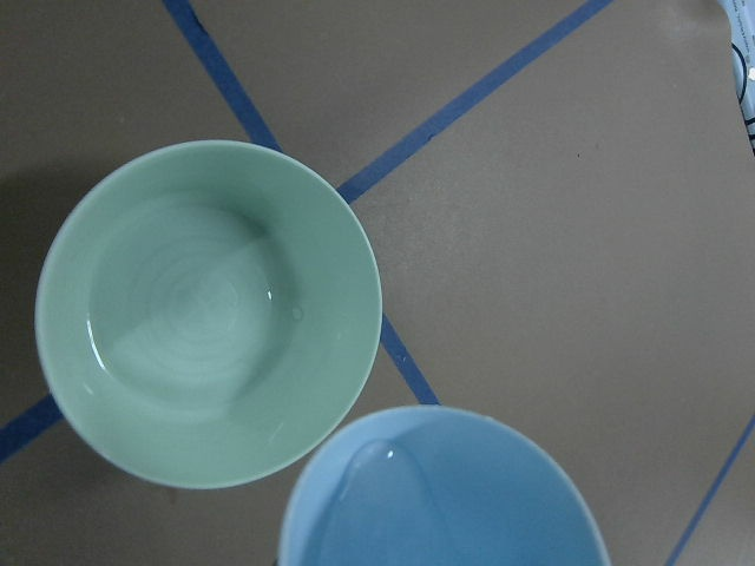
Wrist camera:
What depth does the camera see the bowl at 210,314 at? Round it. 9 inches
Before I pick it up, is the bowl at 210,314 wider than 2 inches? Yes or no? yes
